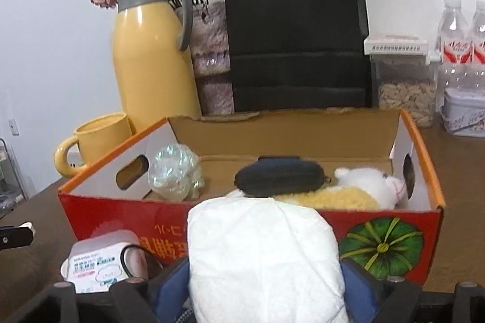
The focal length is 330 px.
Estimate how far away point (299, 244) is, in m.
0.124
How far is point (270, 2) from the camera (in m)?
0.525
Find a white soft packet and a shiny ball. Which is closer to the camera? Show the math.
White soft packet: at (266, 273), depth: about 11.6 cm
Shiny ball: at (174, 173), depth: about 34.9 cm
Compare the depths: 11.6 < 34.9
Closer to the camera: white soft packet
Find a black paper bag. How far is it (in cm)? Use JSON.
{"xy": [295, 32], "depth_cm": 53.1}
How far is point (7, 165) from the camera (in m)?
1.419
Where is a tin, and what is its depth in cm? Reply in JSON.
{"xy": [475, 112], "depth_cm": 44.4}
